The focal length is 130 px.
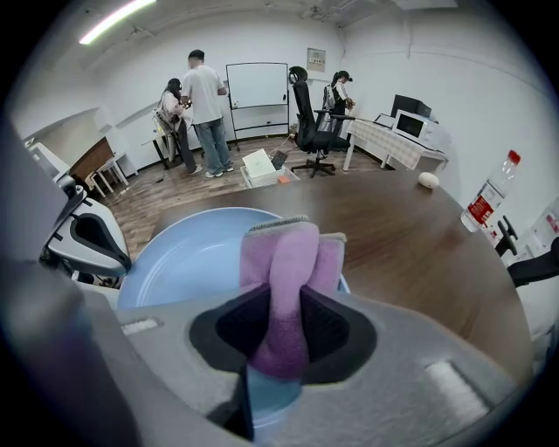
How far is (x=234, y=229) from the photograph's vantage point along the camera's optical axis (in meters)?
0.17

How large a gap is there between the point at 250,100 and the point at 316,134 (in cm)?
201.7

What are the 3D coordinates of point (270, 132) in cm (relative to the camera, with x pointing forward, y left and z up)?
(305.2, 32.1, 227.0)

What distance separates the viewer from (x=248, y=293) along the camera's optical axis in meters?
0.08

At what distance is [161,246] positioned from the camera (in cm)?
13.5

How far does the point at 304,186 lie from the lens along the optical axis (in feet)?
0.84

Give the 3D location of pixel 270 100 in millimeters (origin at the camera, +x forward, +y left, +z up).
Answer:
(2297, 270, 2598)

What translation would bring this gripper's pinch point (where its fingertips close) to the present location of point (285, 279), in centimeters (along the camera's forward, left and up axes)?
(-0.9, -0.9, 0.6)

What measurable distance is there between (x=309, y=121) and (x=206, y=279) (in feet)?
4.85

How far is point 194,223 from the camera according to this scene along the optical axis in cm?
15.8

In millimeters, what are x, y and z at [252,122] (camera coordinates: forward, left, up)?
(2694, 712, 2317)

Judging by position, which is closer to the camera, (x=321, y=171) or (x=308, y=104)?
(x=308, y=104)

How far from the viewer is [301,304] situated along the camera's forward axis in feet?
0.30

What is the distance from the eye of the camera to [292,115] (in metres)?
2.83

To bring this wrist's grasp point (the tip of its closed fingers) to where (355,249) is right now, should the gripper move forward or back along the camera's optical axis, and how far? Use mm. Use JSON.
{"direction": "forward", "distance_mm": 55}

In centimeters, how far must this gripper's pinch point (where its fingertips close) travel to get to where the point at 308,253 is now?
3.8

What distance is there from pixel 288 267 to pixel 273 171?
4.154 ft

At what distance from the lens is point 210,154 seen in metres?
1.61

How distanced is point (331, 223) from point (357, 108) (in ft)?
12.24

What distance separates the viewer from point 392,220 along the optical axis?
193 mm

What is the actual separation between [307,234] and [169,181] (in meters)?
2.81

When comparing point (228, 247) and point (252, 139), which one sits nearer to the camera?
point (228, 247)

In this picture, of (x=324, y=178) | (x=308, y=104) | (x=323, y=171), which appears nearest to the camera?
(x=324, y=178)

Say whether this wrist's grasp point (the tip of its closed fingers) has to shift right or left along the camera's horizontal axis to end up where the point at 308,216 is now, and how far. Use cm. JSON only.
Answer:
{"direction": "right", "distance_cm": 4.7}

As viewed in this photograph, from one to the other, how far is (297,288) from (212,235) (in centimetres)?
13.4

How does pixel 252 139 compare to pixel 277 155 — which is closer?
pixel 277 155

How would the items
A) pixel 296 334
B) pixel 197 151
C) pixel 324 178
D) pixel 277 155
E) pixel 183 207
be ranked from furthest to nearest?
pixel 197 151
pixel 277 155
pixel 324 178
pixel 183 207
pixel 296 334
